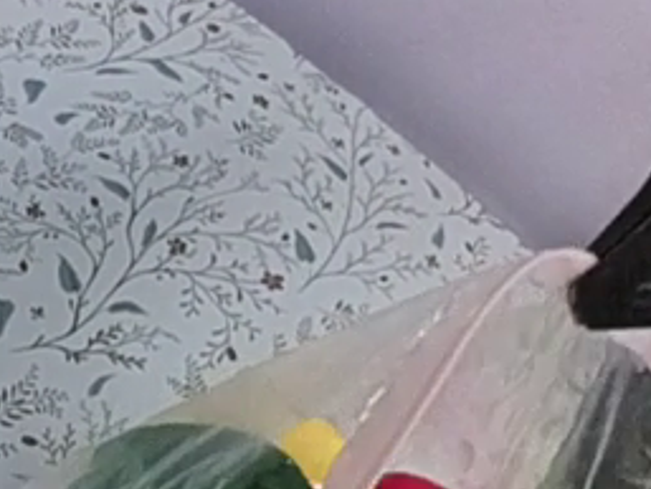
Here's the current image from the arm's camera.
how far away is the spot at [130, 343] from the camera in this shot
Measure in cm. Roughly 55.1 cm from the viewpoint.
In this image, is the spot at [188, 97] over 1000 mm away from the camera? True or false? false
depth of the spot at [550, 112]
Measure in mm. The camera is 808 mm from the spot at [550, 112].
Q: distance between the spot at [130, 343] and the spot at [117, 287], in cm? Around 4.5 cm.
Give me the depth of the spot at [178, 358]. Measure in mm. It's roughly 561 mm from the lens.
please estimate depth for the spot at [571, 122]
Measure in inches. 31.5 in from the camera.
